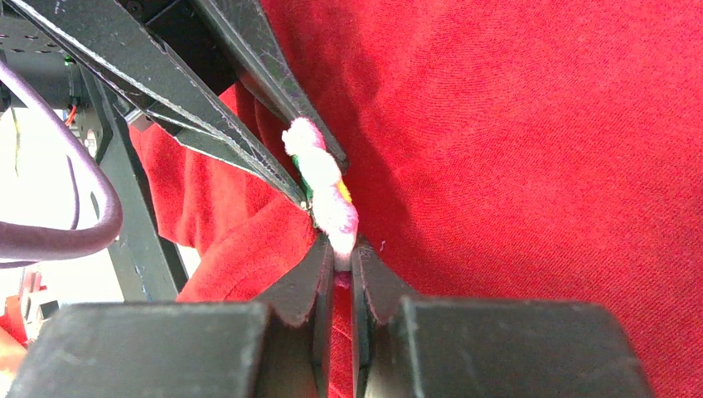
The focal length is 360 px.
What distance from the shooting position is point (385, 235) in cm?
15.6

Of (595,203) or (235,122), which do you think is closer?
(595,203)

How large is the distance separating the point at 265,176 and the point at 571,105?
0.352 ft

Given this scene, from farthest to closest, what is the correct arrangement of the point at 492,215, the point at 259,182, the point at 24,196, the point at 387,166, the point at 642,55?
the point at 24,196 → the point at 259,182 → the point at 387,166 → the point at 492,215 → the point at 642,55

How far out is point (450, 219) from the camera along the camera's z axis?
13.6 cm

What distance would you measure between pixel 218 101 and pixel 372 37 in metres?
0.068

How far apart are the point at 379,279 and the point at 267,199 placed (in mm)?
119

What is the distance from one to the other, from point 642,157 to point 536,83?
0.119ft

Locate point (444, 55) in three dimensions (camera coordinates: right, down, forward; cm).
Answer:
(3.5, -5.2, 13.0)

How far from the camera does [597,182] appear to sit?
0.346ft

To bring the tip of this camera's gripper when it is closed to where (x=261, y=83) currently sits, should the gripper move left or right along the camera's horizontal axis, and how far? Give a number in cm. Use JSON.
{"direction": "left", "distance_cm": 3.0}

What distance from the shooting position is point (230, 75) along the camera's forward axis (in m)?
0.177

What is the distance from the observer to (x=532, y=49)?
0.112 m

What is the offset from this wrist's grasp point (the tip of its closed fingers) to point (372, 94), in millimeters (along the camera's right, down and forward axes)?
(13, -62, 3)

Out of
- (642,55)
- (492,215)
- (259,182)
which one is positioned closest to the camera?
(642,55)

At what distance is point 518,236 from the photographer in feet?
0.398

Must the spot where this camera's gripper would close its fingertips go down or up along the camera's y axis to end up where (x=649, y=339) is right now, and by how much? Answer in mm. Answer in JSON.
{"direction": "down", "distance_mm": 22}

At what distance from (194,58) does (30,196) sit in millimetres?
791

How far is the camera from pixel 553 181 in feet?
0.371

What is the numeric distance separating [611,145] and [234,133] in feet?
0.395

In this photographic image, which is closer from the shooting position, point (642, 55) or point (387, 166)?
point (642, 55)

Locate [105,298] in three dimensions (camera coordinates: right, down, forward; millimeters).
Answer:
(-310, 127, 453)

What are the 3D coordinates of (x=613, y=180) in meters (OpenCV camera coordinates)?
(0.076, -0.005, 0.103)

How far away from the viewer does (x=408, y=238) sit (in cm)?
14.9

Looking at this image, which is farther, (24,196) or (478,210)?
(24,196)

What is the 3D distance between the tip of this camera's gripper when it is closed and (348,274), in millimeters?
26

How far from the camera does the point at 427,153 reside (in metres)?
0.139
